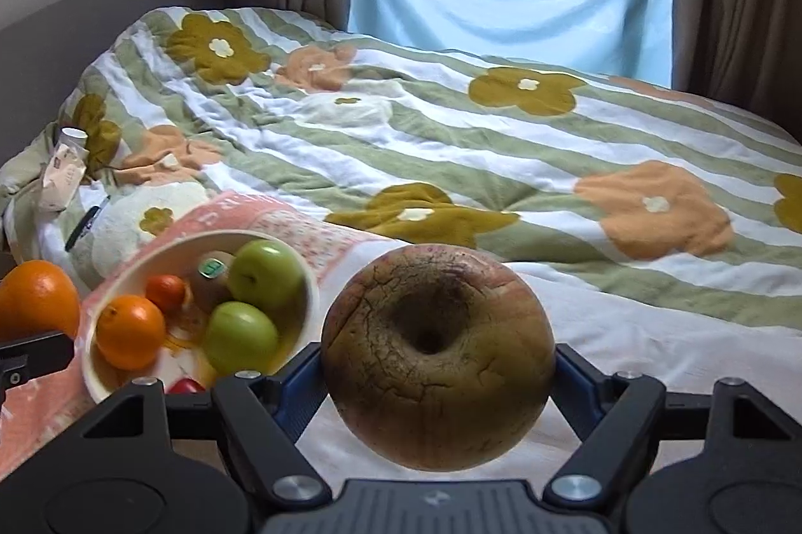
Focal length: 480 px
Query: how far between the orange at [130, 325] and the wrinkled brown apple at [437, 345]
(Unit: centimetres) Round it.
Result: They're about 28cm apart.
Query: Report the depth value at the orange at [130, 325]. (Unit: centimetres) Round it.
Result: Roughly 29cm from the viewpoint.
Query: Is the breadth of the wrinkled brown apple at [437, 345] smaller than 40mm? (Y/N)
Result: N
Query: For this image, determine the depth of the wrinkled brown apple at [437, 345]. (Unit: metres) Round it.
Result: It's roughly 0.11m from the lens.
